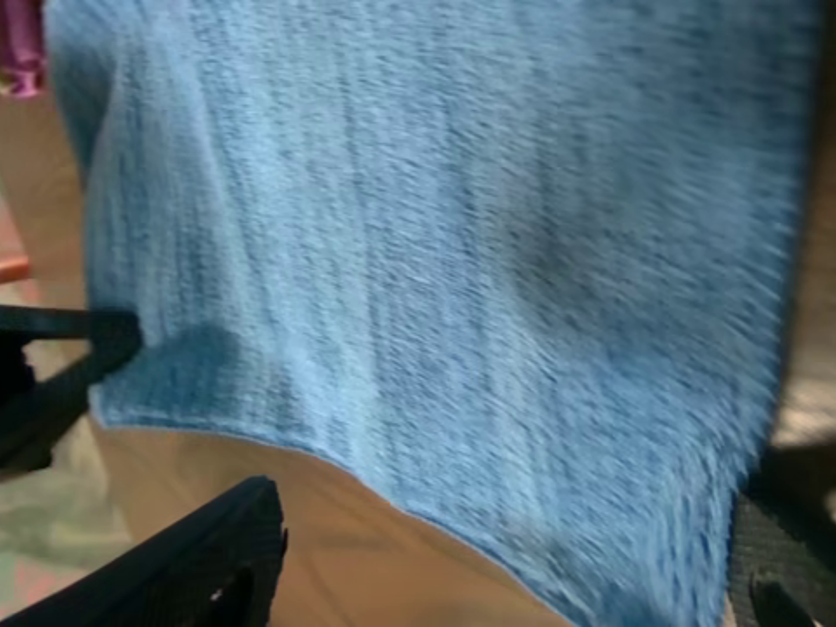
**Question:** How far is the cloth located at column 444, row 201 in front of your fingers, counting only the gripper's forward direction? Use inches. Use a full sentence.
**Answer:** Looking down the gripper's axis, the fingertips are behind the cloth located at column 444, row 201 by 1.9 inches.

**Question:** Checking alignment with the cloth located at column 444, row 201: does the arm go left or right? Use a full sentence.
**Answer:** With the gripper as reference, the cloth located at column 444, row 201 sits to the left.

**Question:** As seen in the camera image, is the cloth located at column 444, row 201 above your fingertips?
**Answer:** Yes.

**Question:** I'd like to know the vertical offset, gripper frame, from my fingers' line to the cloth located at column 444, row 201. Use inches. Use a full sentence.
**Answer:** To bring the jaws onto the cloth located at column 444, row 201 vertically in the wrist view, the gripper should travel 1.7 inches up.

